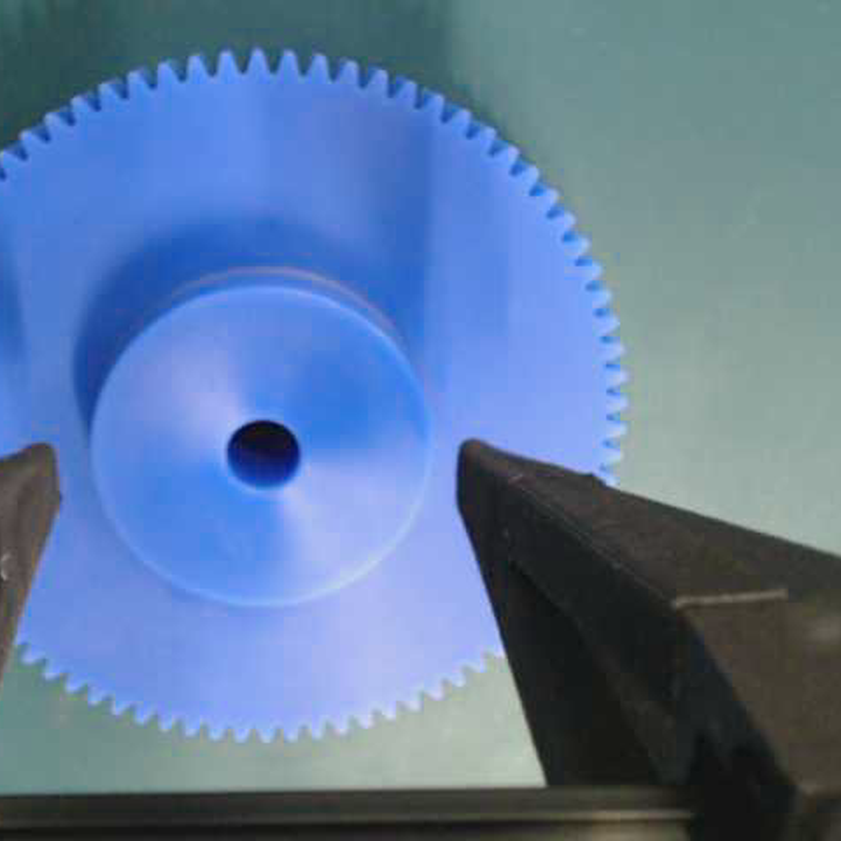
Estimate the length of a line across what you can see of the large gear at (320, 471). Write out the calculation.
Physical size ≈ 12.6 cm
Endpoints: (81, 95), (456, 685)
Size in pixels = √((456 − 81)² + (685 − 95)²) = 699 px
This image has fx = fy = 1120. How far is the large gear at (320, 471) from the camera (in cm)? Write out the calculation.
Distance = focal length × physical size / size in pixels = 1120 × 12.6 / 699 = 20.2 cm
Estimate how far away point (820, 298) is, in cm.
20.3
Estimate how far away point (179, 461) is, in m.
0.187
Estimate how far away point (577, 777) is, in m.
0.123
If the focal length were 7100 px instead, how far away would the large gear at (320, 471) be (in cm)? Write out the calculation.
Distance = focal length × physical size / size in pixels = 7100 × 12.6 / 699 = 128.0 cm
